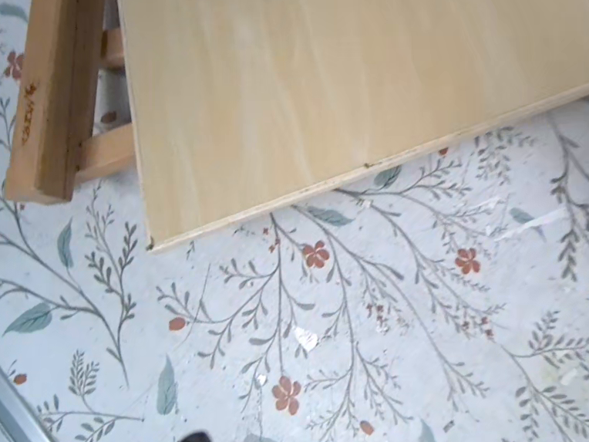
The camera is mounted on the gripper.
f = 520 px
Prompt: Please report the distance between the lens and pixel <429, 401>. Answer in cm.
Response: It's 28.2 cm away.

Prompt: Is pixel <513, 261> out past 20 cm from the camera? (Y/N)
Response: Y.

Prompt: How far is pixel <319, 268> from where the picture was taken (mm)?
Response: Roughly 314 mm from the viewpoint.

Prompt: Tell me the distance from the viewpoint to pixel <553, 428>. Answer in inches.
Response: The depth is 10.0 in.

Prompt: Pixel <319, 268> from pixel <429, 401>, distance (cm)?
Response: approx 9.3 cm

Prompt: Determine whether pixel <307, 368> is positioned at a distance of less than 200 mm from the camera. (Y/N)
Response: N.

